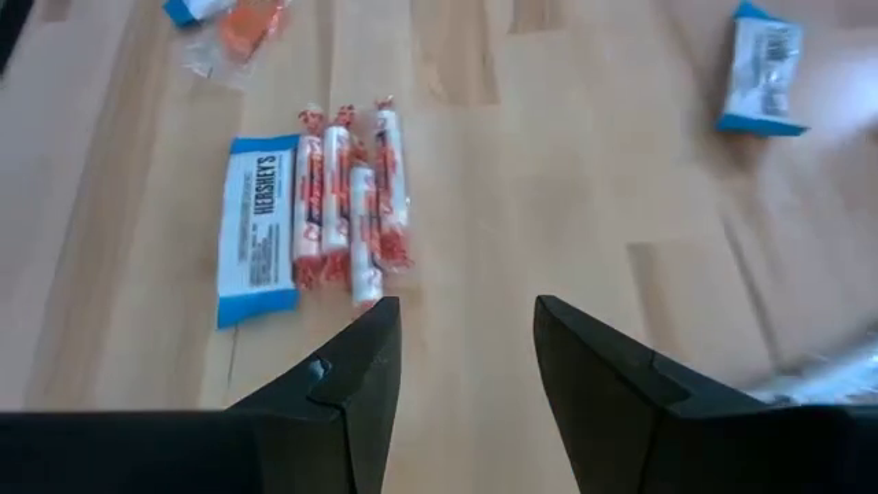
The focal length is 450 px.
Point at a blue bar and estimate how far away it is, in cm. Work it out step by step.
Position in the image: (258, 225)
Edge pixels: (220, 231), (293, 232)
Apparent size = sqrt((293 - 220)^2 + (232 - 231)^2) = 73 px
Real size ≈ 3.2 cm
Distance = focal length * real size / apparent size = 450 * 3.2 / 73 = 19.7 cm
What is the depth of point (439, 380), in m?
0.17
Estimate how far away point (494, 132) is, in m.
0.22
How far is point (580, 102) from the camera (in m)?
0.22
